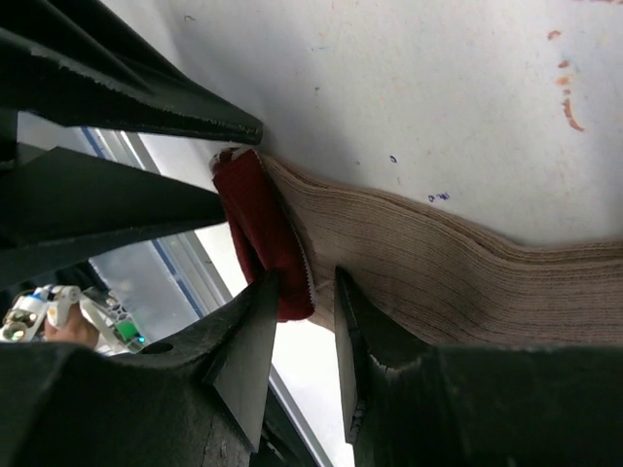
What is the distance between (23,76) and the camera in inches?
3.07

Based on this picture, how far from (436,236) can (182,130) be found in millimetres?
78

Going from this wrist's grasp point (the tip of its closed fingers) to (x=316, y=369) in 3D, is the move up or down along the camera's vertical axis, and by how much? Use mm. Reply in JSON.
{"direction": "down", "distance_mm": 61}

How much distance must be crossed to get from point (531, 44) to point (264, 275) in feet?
0.335

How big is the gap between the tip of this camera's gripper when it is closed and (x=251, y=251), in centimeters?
2.4

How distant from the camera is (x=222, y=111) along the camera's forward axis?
120 millimetres

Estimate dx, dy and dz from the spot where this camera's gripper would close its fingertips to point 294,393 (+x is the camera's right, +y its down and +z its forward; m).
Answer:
(-0.012, 0.098, 0.124)

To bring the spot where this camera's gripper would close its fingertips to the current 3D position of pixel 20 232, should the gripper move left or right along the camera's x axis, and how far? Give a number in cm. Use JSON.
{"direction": "left", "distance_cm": 7.3}

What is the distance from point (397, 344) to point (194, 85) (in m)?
0.102

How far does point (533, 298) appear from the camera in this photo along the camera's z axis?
9.5cm

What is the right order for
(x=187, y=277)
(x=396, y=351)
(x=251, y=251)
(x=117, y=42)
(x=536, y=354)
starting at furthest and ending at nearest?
(x=187, y=277), (x=251, y=251), (x=117, y=42), (x=396, y=351), (x=536, y=354)

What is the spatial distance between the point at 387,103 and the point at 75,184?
10.2cm

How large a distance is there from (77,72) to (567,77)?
10.0 cm

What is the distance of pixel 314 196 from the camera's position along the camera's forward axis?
0.130 m

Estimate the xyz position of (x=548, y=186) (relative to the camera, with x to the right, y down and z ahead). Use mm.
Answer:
(49, -10, 81)

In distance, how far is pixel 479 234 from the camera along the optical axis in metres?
0.097

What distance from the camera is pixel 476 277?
0.341ft

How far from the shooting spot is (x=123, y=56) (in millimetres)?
119

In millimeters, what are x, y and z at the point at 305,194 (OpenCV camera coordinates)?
(-5, -13, 133)

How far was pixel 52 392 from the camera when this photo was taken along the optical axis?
0.032 meters

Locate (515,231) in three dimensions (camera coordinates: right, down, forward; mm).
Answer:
(47, 0, 91)

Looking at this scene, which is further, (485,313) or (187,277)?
(187,277)

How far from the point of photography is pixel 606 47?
6.3 centimetres

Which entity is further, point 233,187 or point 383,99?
point 233,187

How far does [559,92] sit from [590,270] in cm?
3.9

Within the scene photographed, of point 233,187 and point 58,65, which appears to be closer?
point 58,65

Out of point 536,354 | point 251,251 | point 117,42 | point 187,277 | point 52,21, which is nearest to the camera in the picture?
point 536,354
